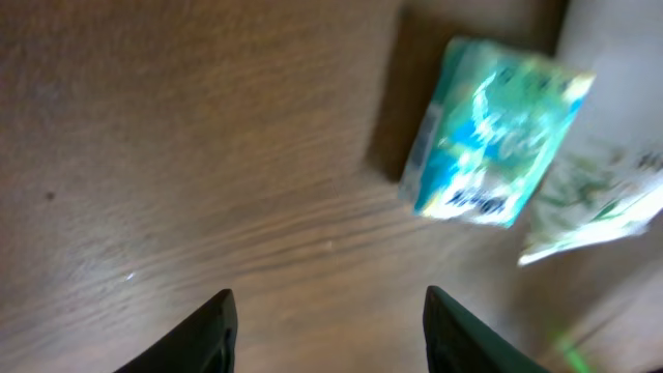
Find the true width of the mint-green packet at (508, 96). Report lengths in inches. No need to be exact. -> Best guess: 2 in.
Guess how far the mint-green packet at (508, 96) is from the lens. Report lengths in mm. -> Roughly 125 mm.
